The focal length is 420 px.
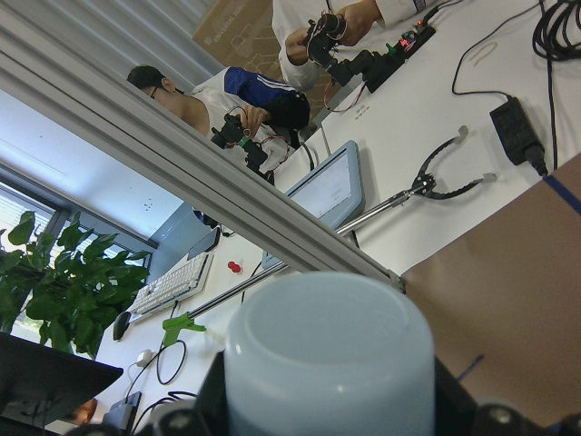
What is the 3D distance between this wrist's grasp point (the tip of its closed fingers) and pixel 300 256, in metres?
0.34

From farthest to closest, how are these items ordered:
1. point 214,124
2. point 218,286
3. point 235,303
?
point 214,124 → point 218,286 → point 235,303

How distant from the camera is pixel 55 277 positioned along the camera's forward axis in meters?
2.66

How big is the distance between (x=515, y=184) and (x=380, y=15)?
30.30 inches

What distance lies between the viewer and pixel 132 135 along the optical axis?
0.39 m

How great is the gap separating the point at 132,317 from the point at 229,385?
1466mm

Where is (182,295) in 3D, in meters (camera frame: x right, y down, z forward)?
(-0.328, 0.234, 1.223)

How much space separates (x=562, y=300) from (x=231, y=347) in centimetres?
40.7

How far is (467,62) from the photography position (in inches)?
32.58

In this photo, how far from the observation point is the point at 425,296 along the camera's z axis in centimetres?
52.7

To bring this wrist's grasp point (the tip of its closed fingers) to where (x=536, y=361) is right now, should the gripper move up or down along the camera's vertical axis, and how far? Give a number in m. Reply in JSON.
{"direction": "down", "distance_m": 0.079}

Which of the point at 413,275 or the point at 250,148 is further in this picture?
the point at 250,148

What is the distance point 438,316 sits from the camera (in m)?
0.50

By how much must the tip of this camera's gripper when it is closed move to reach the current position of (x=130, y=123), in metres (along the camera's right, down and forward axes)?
(-0.161, -0.144, 0.221)

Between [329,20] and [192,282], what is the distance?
2.558ft

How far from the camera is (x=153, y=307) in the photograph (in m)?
1.33

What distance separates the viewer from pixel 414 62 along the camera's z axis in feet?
3.18

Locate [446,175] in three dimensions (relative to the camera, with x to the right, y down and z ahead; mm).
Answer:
(256, -67, 715)

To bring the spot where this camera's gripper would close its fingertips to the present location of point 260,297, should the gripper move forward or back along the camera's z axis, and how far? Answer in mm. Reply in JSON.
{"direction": "back", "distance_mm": 32}

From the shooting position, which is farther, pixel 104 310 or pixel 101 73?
pixel 104 310

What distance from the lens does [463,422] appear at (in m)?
0.11

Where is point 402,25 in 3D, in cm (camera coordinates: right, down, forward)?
(29.8, -52.7, 116.7)

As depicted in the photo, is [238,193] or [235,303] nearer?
[238,193]

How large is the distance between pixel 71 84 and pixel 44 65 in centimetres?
2.3

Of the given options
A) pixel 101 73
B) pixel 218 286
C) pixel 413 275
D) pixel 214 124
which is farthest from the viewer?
pixel 214 124

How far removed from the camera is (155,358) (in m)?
1.18

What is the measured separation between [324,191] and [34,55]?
0.64m
